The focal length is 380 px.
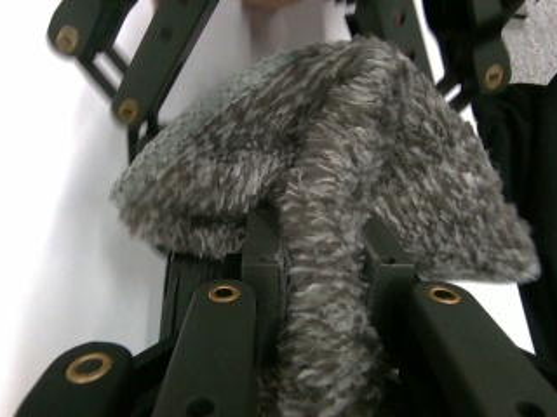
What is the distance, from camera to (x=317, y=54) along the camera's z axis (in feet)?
0.271

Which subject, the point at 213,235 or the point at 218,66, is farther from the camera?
the point at 218,66

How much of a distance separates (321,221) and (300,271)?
0.035 feet

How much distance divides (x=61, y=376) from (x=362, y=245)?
5.7cm

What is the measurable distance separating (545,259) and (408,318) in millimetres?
215

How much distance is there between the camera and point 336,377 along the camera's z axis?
68 millimetres

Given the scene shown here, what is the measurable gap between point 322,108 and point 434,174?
0.029 metres

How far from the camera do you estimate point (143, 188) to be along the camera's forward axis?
83mm

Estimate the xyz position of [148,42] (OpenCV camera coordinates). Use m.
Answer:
(-0.035, -0.045, 0.101)

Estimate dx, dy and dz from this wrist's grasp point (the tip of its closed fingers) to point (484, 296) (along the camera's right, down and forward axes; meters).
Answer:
(0.079, 0.030, 0.047)

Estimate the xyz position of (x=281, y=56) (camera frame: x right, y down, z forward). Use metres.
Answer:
(0.001, -0.034, 0.085)

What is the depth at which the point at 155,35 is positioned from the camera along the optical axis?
0.100 metres

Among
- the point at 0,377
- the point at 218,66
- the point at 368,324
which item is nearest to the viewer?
the point at 368,324

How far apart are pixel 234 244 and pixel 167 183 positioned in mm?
21

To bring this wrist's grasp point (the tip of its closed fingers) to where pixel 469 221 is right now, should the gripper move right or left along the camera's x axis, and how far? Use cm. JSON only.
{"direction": "right", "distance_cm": 3.4}

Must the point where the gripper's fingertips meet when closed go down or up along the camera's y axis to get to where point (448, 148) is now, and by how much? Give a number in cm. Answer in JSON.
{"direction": "up", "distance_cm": 2.1}

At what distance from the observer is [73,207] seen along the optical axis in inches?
5.71

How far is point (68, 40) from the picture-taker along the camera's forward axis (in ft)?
0.330

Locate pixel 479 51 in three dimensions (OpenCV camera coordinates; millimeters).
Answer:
(57, -44, 106)

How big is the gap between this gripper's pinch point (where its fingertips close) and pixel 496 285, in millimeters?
102

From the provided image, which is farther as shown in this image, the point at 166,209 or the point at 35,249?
the point at 35,249

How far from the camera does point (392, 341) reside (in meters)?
0.075

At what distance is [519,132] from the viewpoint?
293mm

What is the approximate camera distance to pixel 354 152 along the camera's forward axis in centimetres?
7.9

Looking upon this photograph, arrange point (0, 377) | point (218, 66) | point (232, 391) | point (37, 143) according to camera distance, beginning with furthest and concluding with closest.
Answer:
point (218, 66)
point (37, 143)
point (0, 377)
point (232, 391)

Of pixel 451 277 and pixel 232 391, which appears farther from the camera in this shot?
pixel 451 277
